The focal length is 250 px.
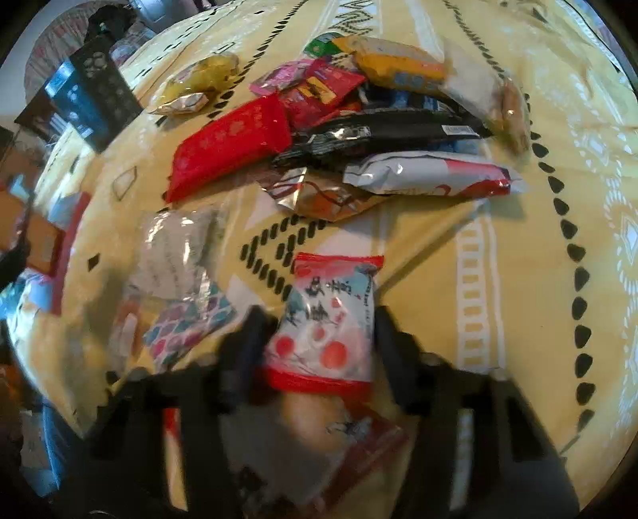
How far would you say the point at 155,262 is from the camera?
0.14 meters

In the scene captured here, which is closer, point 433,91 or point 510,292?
point 510,292

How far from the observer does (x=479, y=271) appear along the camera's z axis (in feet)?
0.36

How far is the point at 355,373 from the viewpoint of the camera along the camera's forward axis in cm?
8.1

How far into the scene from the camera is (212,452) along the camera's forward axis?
0.04 metres

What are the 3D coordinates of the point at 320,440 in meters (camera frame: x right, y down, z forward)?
(0.003, 0.088, 0.092)

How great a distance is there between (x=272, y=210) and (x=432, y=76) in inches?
5.91

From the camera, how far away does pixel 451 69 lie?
0.12m

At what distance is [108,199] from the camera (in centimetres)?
20.4

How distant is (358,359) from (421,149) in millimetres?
115

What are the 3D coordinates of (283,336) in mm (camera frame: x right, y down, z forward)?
(-12, 32, 92)

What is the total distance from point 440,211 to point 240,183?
132 millimetres

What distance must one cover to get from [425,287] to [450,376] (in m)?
0.06

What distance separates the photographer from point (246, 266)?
14.0 centimetres

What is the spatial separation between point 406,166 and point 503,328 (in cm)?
9.8

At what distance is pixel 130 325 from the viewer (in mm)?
137

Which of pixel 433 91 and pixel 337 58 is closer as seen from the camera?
pixel 433 91

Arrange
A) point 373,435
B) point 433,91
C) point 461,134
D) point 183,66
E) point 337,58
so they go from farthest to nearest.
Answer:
point 183,66 → point 337,58 → point 433,91 → point 461,134 → point 373,435

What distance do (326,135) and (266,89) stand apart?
4.84 inches

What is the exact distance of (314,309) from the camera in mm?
97

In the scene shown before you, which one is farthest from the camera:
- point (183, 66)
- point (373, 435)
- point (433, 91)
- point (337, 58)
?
point (183, 66)

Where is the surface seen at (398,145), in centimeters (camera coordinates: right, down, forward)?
(4.7, -6.1, 12.2)

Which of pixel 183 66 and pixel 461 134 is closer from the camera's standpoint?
pixel 461 134
